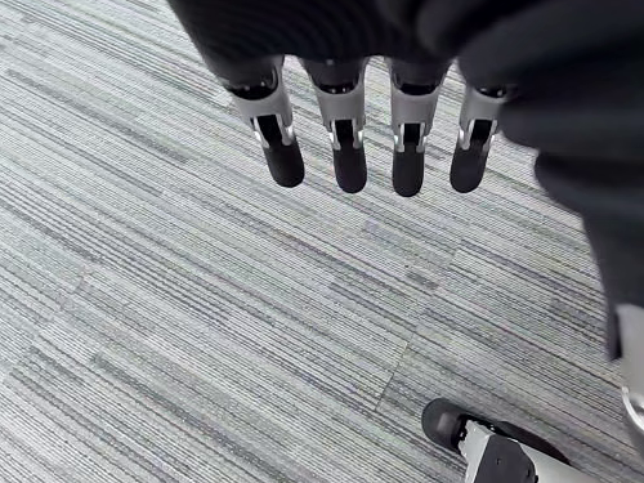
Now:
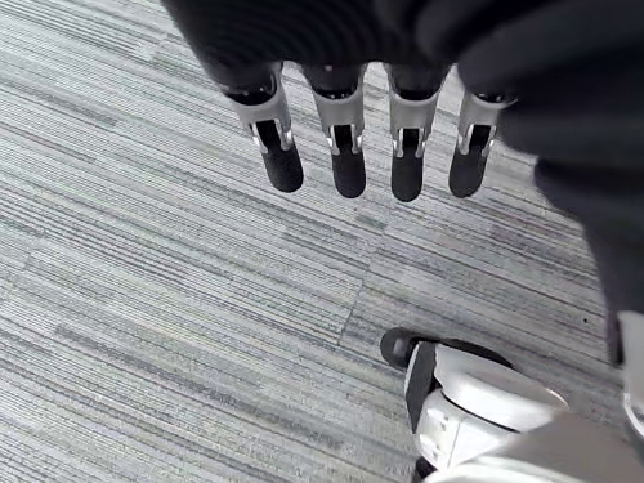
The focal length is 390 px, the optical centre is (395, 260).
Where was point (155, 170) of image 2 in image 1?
[216, 209]
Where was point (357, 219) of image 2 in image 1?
[407, 276]
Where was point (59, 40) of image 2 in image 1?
[146, 80]
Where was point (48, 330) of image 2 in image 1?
[84, 357]
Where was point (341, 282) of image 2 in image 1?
[385, 342]
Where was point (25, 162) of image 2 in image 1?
[94, 189]
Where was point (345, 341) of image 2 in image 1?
[383, 408]
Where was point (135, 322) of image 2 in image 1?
[171, 360]
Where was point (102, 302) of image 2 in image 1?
[143, 334]
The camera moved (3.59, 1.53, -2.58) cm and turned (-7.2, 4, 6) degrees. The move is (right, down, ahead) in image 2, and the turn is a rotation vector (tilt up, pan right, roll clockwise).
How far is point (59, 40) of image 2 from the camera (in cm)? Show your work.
Match in image 1: (146, 80)
Lens distortion: small
Without the rotation = (146, 80) rotated by (7.2, -4, -6) degrees = (64, 38)
Parallax in x = 64 - 59 = 5 px, too small to triangulate
Depth ≈ 65.4 cm
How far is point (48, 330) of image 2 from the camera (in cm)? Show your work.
Match in image 1: (84, 357)
Lens distortion: small
Without the rotation = (84, 357) rotated by (7.2, -4, -6) degrees = (57, 345)
Parallax in y = 345 - 330 = 15 px
Pixels from centre = 345 - 260 = 85 px
Depth = (focal length × move down - pixels from centre × move ahead) / parallax = (390 × 1.53 - 85 × (-2.58)) / 15 = (596.7 - (-219.3)) / 15 = 816 / 15 = 54.4 cm
